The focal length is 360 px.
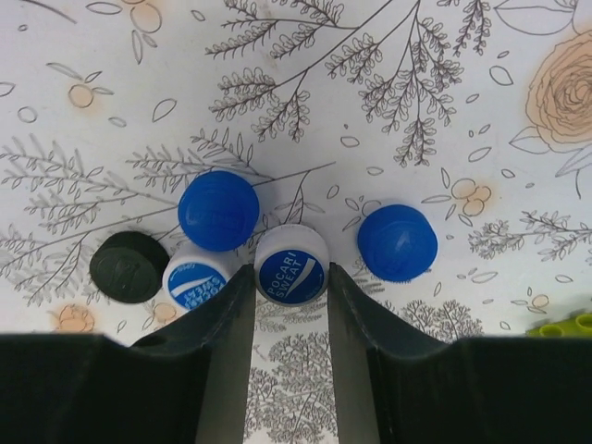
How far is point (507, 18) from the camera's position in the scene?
11.9cm

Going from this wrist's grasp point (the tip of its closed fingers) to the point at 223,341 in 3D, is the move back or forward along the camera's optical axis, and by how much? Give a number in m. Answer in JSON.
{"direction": "back", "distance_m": 0.074}

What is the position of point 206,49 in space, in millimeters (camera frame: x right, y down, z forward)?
(-30, -60, 123)

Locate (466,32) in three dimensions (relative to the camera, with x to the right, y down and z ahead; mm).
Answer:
(57, -65, 120)

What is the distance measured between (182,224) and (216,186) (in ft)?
0.067

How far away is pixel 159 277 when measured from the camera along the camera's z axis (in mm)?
149

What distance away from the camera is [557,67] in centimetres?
12.5

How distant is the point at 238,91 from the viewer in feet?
0.422

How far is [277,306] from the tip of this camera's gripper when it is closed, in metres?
0.028

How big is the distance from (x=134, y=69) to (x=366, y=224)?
103 mm

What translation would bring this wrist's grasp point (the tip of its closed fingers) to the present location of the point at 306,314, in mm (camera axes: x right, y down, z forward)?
(6, 23, 22)

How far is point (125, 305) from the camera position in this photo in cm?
16.9

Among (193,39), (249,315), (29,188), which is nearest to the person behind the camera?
(249,315)

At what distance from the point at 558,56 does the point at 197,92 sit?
12.6cm

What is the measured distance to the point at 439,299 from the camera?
0.167 metres

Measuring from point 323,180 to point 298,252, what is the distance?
0.031m

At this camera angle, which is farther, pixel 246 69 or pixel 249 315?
pixel 246 69

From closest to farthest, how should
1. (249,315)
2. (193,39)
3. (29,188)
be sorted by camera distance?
(249,315), (193,39), (29,188)

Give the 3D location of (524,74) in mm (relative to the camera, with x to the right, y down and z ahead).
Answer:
(80, -53, 126)

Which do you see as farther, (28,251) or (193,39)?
(28,251)

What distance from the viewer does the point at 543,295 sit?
0.166 meters

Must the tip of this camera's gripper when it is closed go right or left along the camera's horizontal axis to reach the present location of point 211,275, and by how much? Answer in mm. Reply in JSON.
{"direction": "left", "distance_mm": 32}

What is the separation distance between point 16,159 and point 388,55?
0.144 m

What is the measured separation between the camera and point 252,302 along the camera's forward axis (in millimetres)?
108

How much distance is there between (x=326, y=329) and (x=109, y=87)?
0.446 ft

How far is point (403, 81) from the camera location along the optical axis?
0.417ft

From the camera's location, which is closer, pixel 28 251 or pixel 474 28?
pixel 474 28
